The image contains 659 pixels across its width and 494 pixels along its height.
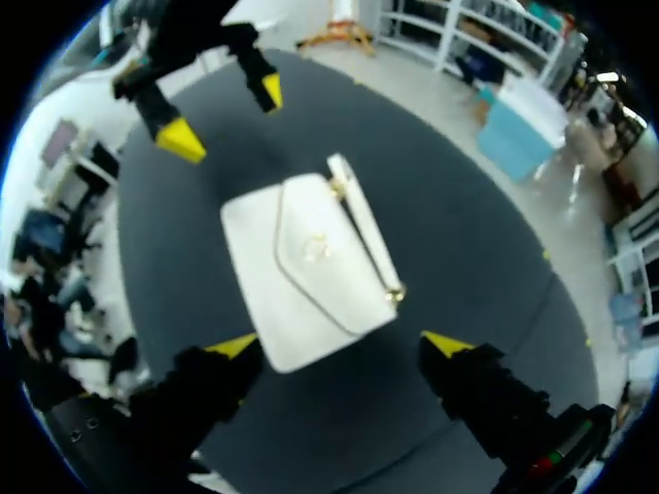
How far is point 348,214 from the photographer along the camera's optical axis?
293mm

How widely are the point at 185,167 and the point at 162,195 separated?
0.074 meters

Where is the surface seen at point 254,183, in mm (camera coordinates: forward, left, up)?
(314, 134, 114)

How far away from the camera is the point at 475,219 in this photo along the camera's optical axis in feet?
0.964

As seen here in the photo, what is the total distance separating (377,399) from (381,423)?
35 millimetres

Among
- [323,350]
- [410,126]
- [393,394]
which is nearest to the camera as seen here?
[323,350]

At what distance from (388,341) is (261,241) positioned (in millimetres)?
183

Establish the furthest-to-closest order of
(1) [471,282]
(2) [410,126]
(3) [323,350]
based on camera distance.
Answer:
(2) [410,126]
(1) [471,282]
(3) [323,350]

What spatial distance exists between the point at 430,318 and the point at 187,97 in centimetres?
89.3

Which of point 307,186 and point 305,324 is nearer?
point 305,324

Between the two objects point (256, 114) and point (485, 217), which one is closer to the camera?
point (485, 217)

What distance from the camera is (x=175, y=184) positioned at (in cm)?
32.4

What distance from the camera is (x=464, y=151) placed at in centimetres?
34.2

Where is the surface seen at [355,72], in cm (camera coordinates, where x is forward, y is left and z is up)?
(46.2, -4.5, 52.4)

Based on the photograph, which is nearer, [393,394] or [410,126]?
[393,394]

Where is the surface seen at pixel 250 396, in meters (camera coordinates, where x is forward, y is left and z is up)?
(0.218, 0.112, -0.176)

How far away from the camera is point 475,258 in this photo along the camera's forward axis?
0.897 ft

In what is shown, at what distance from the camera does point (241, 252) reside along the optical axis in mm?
215

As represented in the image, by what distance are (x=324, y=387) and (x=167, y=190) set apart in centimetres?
44.0

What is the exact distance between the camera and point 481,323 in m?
0.244

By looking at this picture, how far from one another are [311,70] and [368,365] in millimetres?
690

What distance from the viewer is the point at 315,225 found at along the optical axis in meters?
0.229

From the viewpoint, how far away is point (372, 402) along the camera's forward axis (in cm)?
21.8
